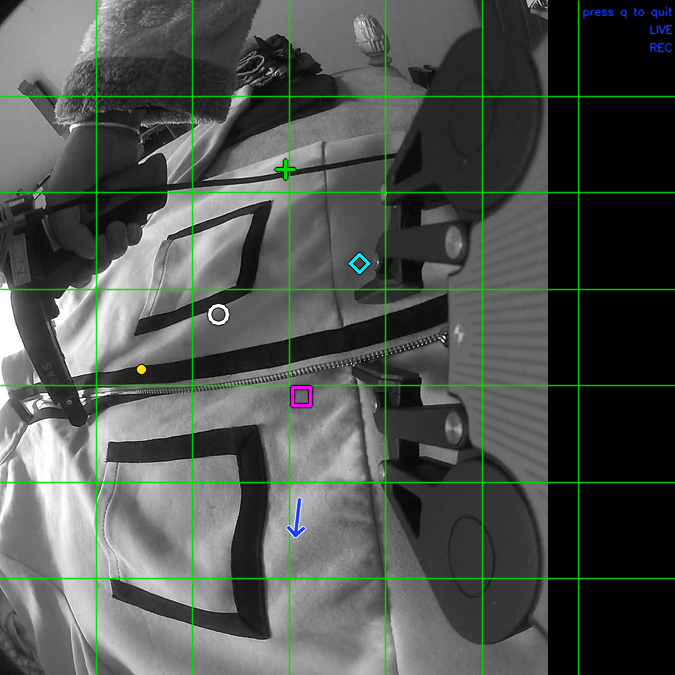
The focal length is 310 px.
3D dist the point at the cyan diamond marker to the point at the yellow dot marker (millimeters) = 167
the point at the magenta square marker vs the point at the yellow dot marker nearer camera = point at the magenta square marker
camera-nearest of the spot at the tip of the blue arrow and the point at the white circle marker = spot at the tip of the blue arrow
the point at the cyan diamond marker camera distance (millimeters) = 180
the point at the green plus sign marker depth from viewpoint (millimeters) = 259
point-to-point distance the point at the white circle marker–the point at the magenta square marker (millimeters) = 84
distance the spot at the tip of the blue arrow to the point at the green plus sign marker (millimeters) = 277
